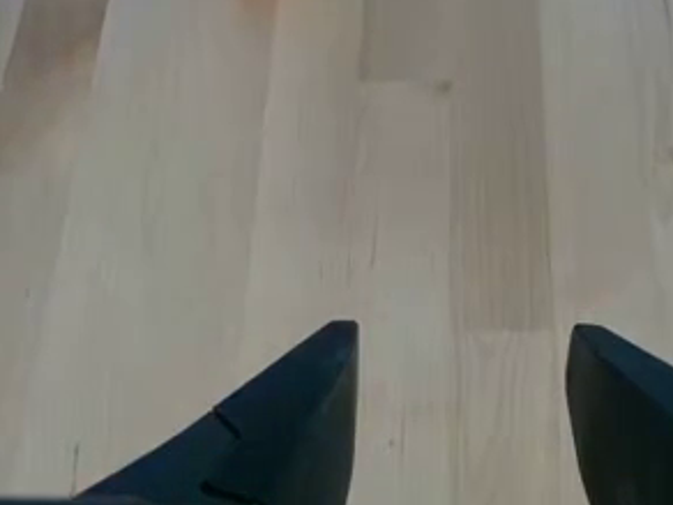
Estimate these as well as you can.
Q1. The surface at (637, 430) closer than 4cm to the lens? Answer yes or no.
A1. no

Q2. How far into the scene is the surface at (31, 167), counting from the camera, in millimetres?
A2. 386mm

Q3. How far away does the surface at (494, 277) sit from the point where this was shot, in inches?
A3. 13.5in

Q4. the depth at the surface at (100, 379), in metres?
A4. 0.347m

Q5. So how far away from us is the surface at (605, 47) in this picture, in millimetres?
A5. 378mm

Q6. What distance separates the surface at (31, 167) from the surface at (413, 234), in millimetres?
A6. 196mm

